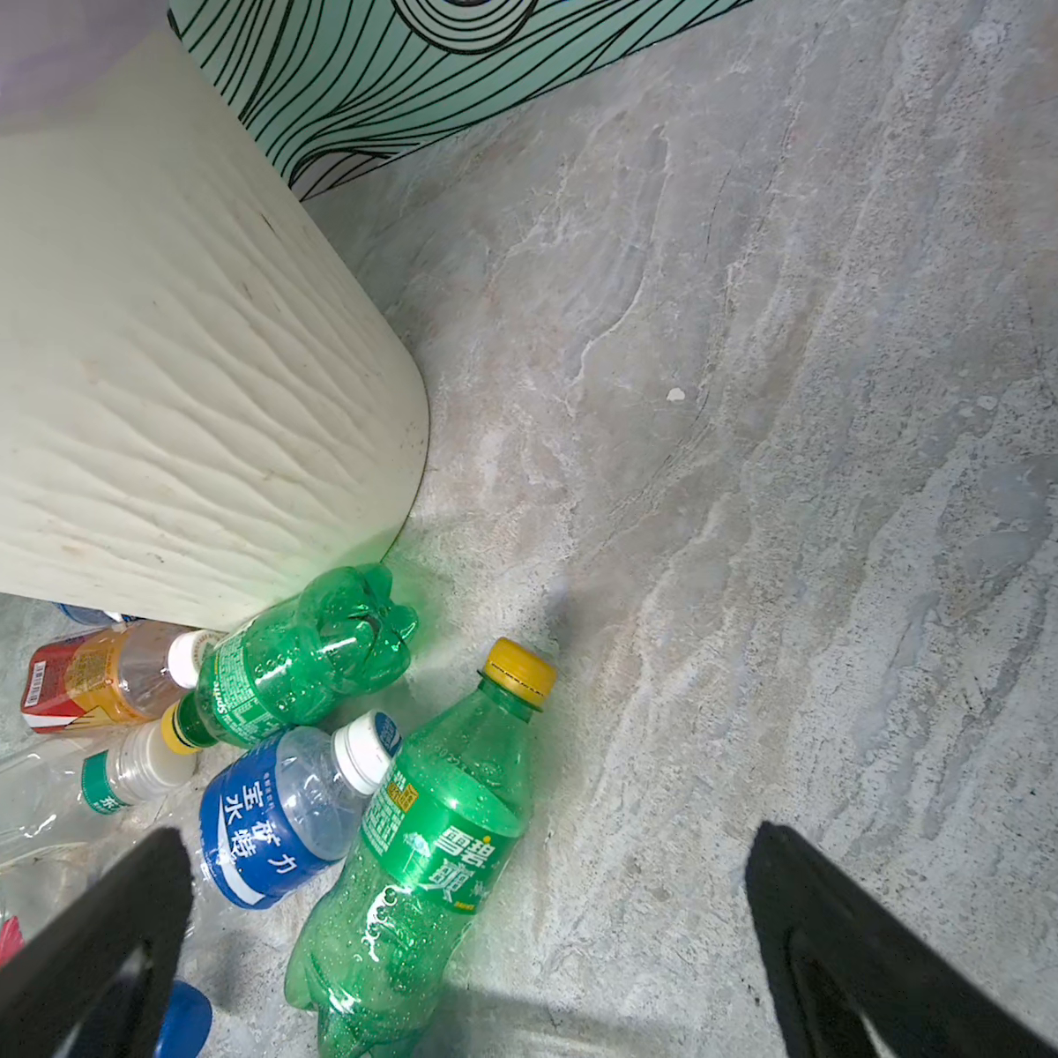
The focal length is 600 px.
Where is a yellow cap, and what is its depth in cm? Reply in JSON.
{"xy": [515, 666], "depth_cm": 25.0}
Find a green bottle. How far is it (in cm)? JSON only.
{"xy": [444, 824], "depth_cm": 22.6}
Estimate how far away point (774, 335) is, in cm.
29.2
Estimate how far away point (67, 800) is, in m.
0.348
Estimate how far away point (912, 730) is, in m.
0.219
